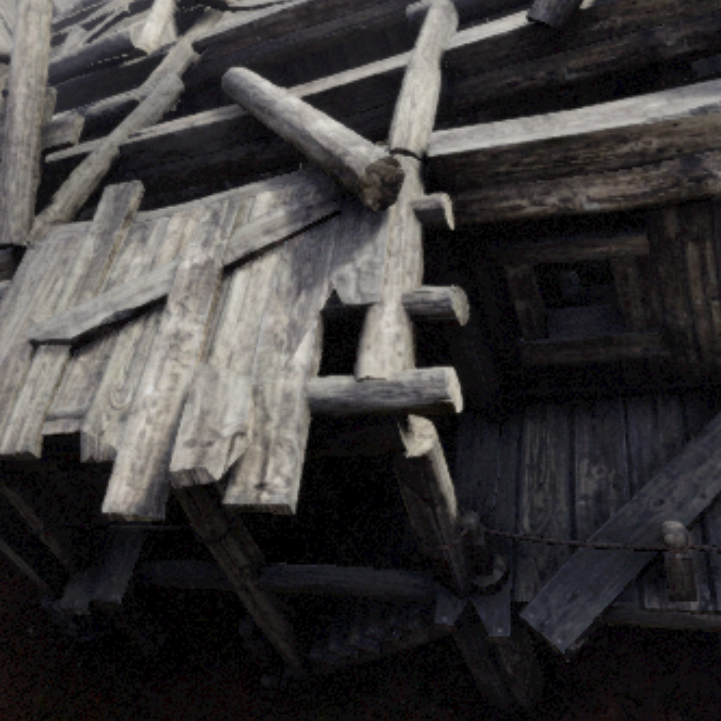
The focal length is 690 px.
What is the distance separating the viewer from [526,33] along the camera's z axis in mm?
7735

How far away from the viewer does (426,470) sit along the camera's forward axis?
5682 millimetres

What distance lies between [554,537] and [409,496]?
170 centimetres

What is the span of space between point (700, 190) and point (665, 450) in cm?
251

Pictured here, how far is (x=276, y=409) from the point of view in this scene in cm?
510

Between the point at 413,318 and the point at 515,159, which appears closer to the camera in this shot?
the point at 413,318

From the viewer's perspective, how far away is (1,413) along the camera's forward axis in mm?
6172

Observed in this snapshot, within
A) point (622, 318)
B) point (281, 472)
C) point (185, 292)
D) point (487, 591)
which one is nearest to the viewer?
point (281, 472)

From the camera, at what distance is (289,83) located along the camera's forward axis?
15.3 m

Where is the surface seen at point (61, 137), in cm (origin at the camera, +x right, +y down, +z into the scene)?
(-378, -281, 833)

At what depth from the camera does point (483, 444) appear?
25.3ft

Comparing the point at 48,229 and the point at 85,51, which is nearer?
the point at 48,229

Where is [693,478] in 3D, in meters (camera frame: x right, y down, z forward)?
(2.95, 1.05, 6.67)

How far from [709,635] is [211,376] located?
647 cm

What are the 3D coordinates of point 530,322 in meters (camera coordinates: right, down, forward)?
(1.67, -0.39, 7.23)

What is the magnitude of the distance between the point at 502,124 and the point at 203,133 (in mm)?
4493

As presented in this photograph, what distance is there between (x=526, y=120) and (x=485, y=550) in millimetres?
3773

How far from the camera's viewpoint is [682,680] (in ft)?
26.3

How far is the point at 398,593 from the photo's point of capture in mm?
6858

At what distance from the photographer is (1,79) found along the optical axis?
13758 mm

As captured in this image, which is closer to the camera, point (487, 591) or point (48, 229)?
point (487, 591)

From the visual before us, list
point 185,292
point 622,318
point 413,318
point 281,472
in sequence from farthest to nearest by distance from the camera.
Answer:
1. point 622,318
2. point 185,292
3. point 413,318
4. point 281,472

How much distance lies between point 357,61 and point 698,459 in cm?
1134
